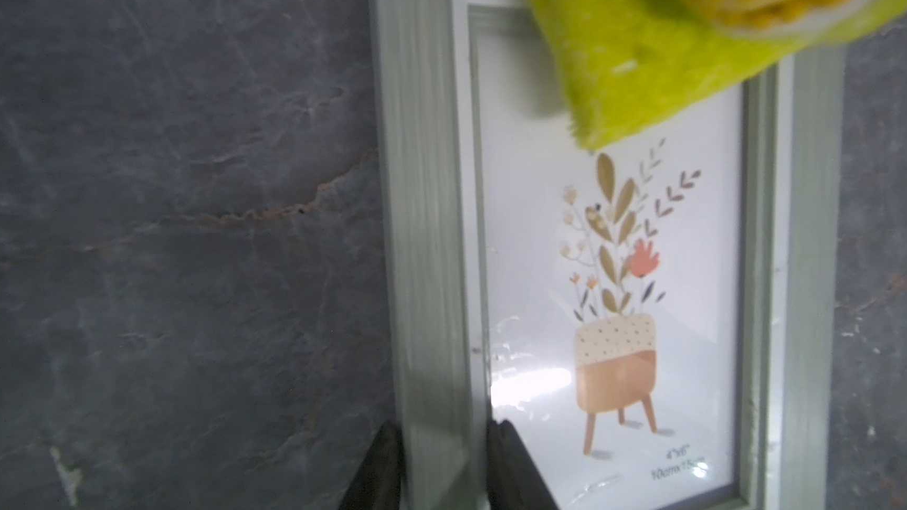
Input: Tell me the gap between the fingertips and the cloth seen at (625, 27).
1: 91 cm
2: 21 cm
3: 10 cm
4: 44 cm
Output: 3
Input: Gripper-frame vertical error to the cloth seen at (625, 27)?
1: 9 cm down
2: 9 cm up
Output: 2
